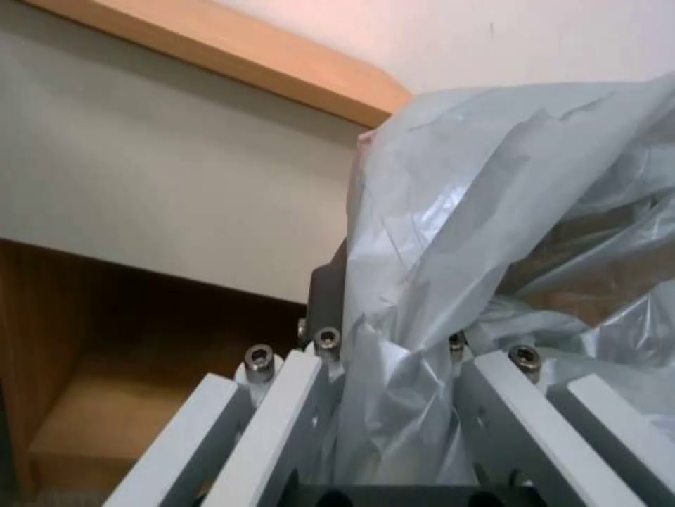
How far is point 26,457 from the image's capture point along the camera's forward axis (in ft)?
1.281

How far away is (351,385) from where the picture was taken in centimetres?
9.3

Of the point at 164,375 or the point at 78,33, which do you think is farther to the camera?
the point at 164,375

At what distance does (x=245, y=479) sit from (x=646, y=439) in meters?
0.078

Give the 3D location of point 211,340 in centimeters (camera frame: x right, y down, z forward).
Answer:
(-21.6, 11.2, 58.7)

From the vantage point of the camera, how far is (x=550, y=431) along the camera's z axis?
6.9 cm

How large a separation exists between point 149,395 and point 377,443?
494 mm

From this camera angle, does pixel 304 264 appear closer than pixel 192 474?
No

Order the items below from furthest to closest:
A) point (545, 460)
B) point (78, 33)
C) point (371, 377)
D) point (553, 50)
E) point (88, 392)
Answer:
1. point (553, 50)
2. point (88, 392)
3. point (78, 33)
4. point (371, 377)
5. point (545, 460)

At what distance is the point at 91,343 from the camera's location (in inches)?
19.88

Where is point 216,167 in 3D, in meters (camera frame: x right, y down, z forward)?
(-0.100, -0.054, 0.287)

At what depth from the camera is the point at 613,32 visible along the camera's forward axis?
603 millimetres

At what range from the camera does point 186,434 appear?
0.240ft

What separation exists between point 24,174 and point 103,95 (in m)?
0.087

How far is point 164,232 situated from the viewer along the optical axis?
0.303 m

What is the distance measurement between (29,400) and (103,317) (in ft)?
0.556

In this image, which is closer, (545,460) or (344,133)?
(545,460)

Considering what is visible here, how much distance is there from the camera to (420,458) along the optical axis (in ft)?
0.300

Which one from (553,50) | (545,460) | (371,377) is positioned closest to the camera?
(545,460)

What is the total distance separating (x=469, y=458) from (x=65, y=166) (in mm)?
326

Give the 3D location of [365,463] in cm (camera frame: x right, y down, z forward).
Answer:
(0.8, 4.2, 9.2)

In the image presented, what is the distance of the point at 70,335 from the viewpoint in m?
0.444

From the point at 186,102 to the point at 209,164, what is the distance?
0.040m
